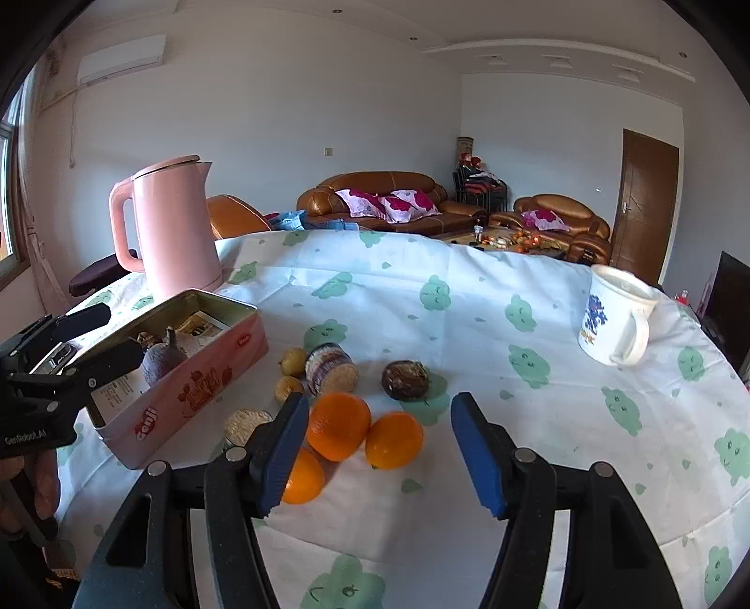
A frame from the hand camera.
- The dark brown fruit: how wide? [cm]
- ~4.0 cm
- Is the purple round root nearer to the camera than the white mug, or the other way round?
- the purple round root
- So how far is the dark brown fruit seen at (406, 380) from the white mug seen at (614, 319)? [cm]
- ~24.2 cm
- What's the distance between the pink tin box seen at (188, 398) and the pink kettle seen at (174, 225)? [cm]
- ~28.8 cm
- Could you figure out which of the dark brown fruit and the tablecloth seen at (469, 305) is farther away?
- the tablecloth
